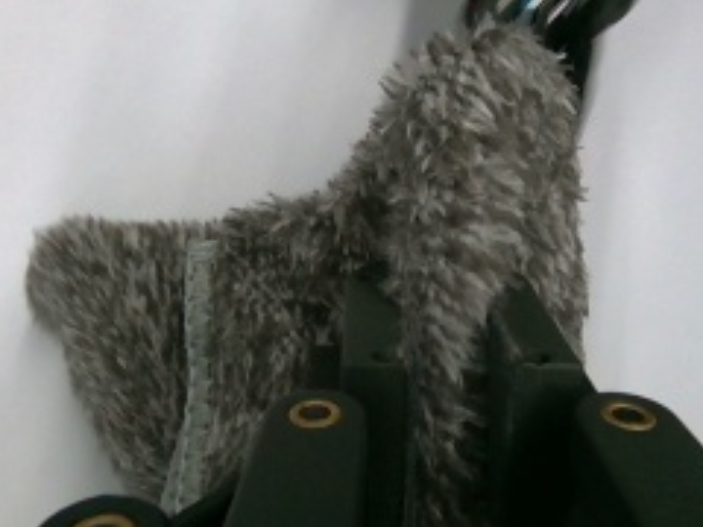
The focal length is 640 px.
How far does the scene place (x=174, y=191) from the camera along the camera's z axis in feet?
0.645

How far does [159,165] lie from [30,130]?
4.1 centimetres

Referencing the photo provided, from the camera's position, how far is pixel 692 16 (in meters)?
0.225

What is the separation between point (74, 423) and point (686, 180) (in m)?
0.203

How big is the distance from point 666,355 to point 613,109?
8.4cm

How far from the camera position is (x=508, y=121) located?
9.4 centimetres

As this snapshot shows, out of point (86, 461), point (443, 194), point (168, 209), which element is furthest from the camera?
point (168, 209)

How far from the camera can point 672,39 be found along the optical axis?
0.727ft

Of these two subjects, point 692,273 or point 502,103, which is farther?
point 692,273

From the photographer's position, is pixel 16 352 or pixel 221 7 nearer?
pixel 16 352

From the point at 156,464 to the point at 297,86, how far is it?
0.402 ft

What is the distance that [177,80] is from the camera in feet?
0.678

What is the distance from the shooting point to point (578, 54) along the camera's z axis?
179mm

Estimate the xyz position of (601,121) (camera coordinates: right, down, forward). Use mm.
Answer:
(84, -48, 211)

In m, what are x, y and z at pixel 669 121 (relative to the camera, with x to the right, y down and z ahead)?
(0.109, -0.049, 0.213)

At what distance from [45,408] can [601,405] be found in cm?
15.6

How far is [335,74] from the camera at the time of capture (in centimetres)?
21.0

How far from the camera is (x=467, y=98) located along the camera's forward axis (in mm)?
92

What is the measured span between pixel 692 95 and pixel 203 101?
6.54 inches

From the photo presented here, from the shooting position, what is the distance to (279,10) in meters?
0.216

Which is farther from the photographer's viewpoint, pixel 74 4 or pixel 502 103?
pixel 74 4

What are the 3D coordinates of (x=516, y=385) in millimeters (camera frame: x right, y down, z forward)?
(19, 14, 74)

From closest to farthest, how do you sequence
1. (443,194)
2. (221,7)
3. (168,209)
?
1. (443,194)
2. (168,209)
3. (221,7)
